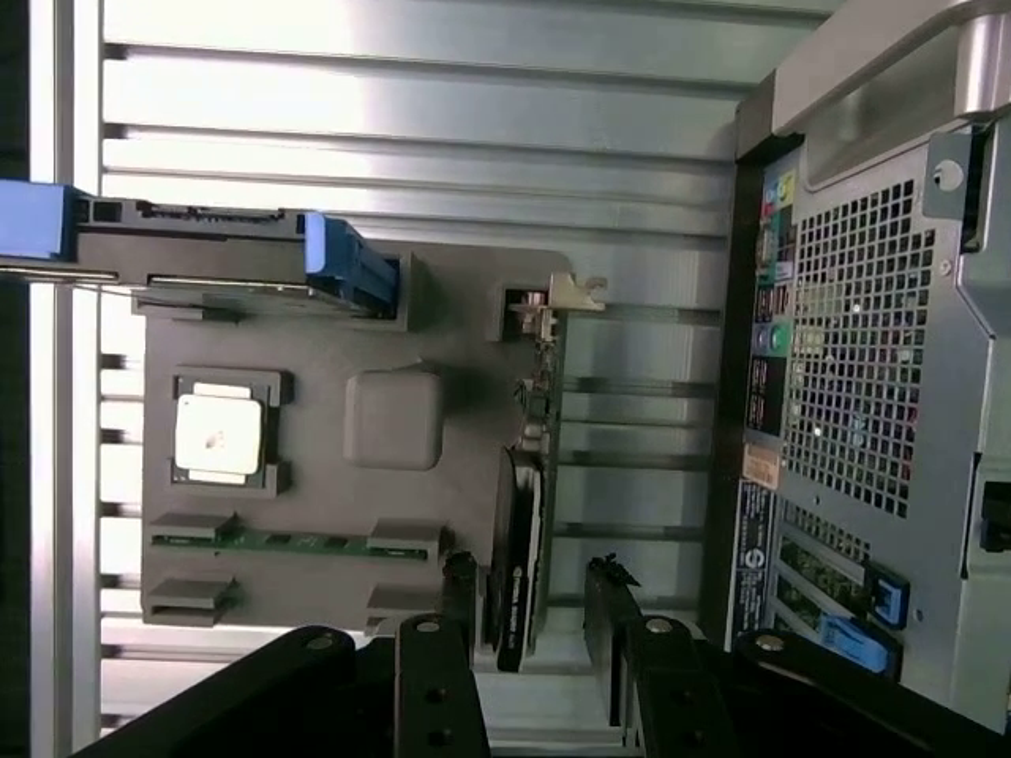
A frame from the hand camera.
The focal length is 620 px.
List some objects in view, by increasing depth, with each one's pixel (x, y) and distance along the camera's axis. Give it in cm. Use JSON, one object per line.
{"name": "green RAM stick", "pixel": [236, 537], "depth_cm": 31.5}
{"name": "gray foam tray", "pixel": [452, 315], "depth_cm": 32.4}

